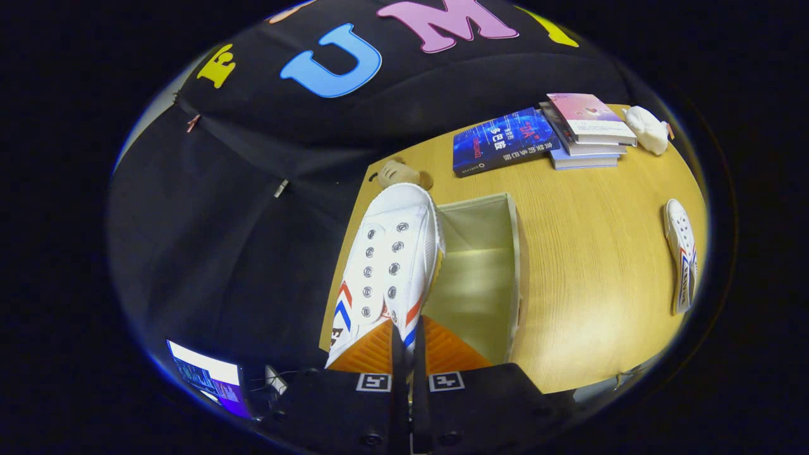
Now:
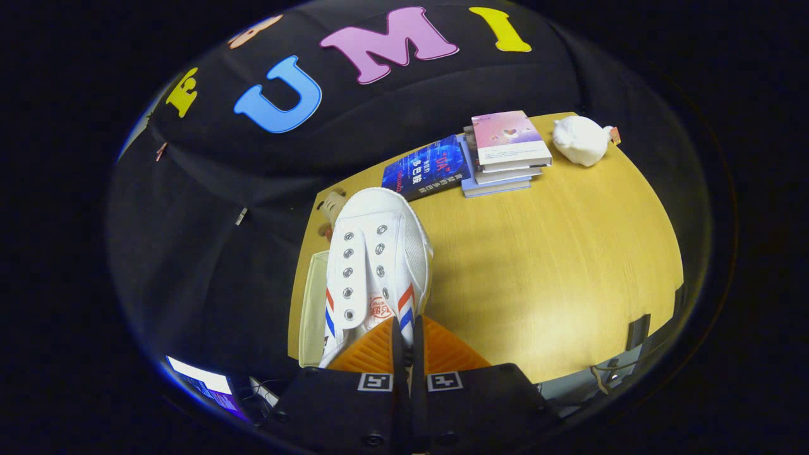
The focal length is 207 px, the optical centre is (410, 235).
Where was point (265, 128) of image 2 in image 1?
[316, 93]
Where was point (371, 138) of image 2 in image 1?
[436, 107]
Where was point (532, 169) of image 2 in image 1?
[620, 146]
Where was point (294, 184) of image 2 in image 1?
[343, 155]
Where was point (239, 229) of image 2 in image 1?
[278, 202]
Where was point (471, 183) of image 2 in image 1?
[562, 154]
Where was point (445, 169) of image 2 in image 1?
[533, 136]
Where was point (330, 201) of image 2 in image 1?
[389, 168]
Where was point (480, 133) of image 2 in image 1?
[563, 108]
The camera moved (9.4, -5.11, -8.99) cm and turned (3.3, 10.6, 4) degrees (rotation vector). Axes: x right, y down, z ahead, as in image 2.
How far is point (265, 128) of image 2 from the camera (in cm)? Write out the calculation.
In image 1: (316, 93)
Lens distortion: too large to triangulate
Estimated depth ≈ 57.8 cm
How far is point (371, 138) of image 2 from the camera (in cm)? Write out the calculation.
In image 1: (436, 107)
Lens distortion: too large to triangulate
Estimated depth ≈ 71.7 cm
